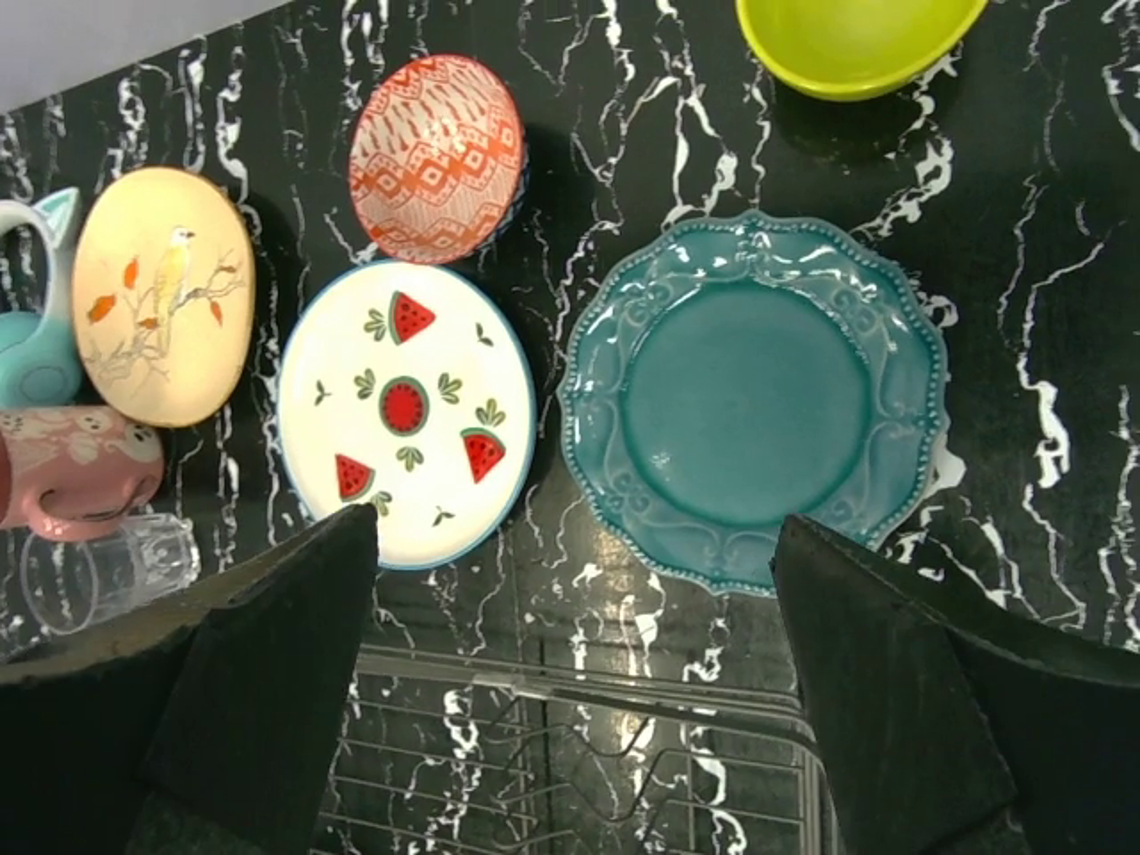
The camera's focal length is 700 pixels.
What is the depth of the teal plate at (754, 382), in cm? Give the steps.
True size ≈ 20.1 cm
Opposite edges: (585, 492), (919, 308)
Size in the image = √((919 - 585)² + (492 - 308)²) = 381 px
Depth = focal length × true size / size in the image = 700 × 20.1 / 381 = 36.9 cm
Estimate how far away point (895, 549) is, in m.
0.372
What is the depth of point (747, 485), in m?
0.392
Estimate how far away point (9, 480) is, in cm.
46.5
